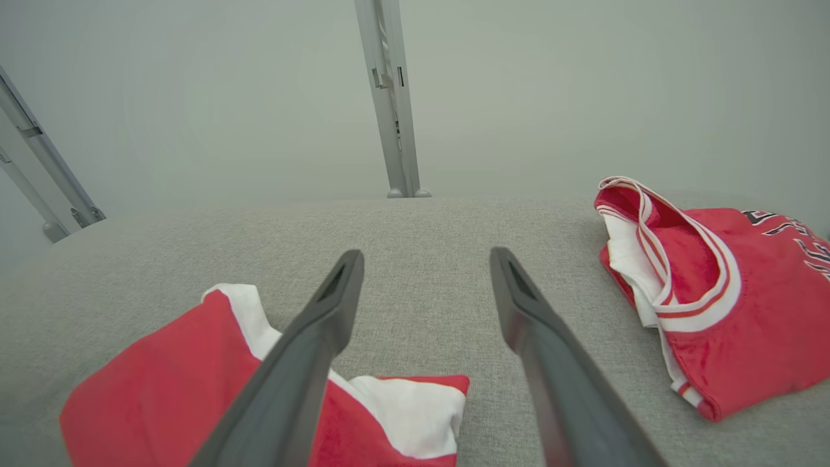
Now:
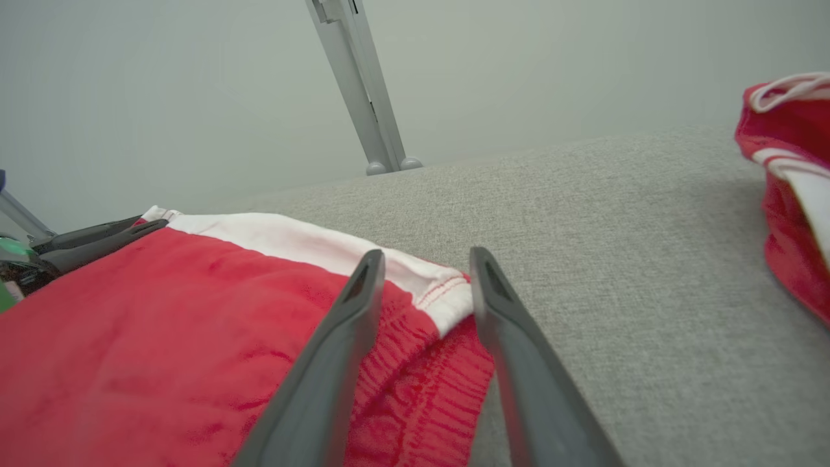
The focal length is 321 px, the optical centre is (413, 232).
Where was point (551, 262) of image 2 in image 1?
[507, 246]
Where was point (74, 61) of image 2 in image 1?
[173, 79]
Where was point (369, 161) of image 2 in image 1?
[391, 188]
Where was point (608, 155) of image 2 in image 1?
[548, 203]
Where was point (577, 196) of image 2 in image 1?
[526, 220]
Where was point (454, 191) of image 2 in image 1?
[462, 212]
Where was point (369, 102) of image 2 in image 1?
[399, 146]
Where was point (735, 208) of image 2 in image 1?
[597, 233]
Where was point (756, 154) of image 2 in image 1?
[597, 207]
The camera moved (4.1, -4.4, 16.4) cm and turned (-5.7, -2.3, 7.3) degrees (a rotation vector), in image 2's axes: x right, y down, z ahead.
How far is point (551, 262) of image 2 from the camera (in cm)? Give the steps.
Match in image 1: (507, 246)
Lens distortion: small
Corrected for the turn = (507, 246) rotated by (5.7, 2.3, -7.3) degrees = (520, 201)
Disparity in y = 201 - 262 = -61 px
Pixels from centre = 201 - 232 = -31 px
Depth = (focal length * move down - pixels from centre * move ahead) / disparity = (321 * (-4.4) - (-31) * 16.4) / (-61) = (-1412.4 - (-508.4)) / (-61) = -904 / (-61) = 14.8 cm
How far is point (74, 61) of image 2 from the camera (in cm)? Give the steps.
Match in image 1: (173, 79)
Lens distortion: too large to triangulate
Depth ~ 53.4 cm
